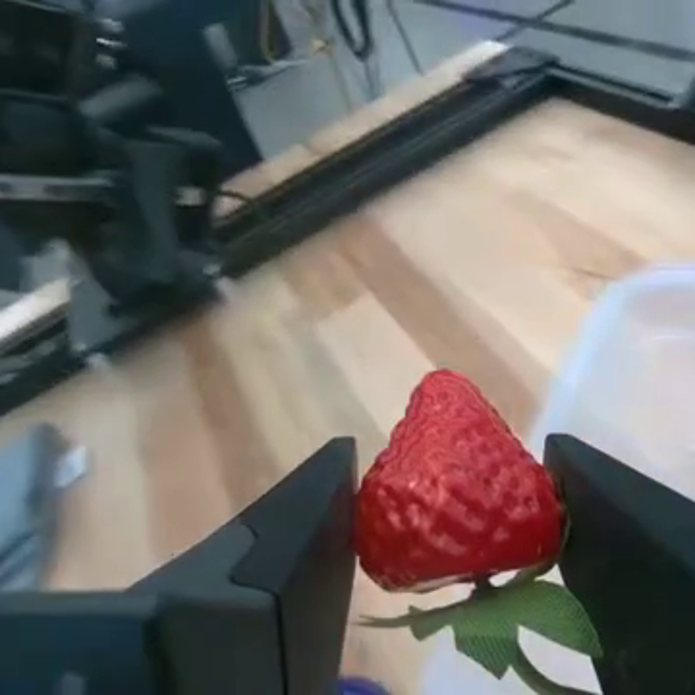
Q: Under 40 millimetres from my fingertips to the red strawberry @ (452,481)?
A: Yes.
